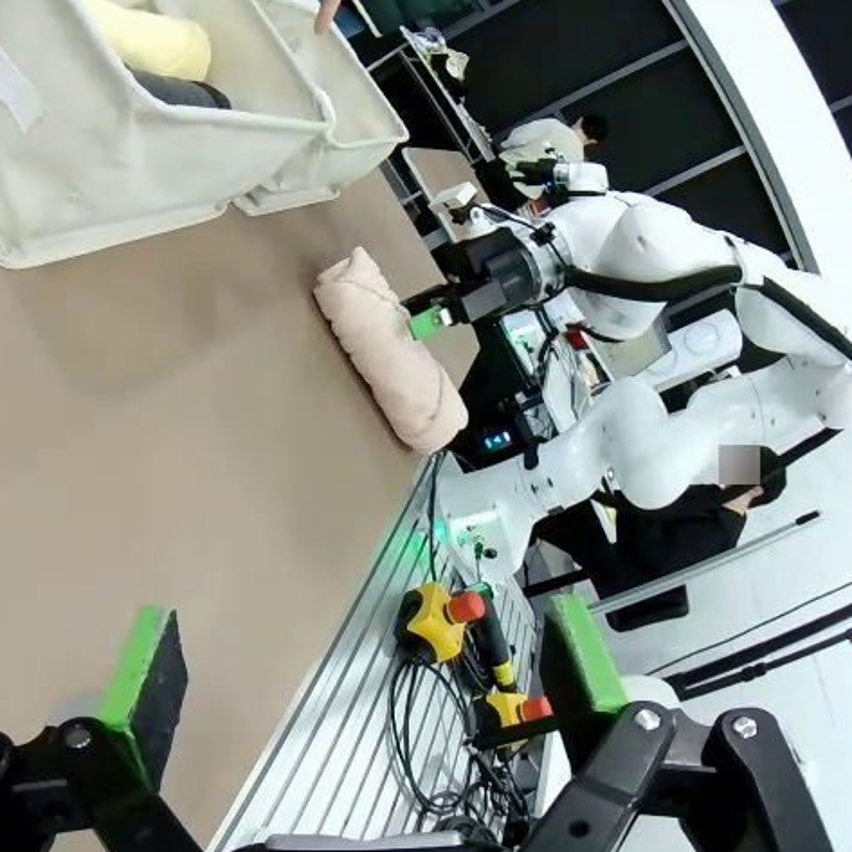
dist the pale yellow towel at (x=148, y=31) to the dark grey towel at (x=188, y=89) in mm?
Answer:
68 millimetres or so.
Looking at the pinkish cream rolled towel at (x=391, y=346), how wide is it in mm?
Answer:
That'd be about 66 millimetres.
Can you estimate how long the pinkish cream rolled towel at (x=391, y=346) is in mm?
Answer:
My estimate is 213 millimetres.
